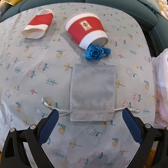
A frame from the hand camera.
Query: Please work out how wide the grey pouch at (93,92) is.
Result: 78 millimetres
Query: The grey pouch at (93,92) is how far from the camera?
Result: 140 millimetres
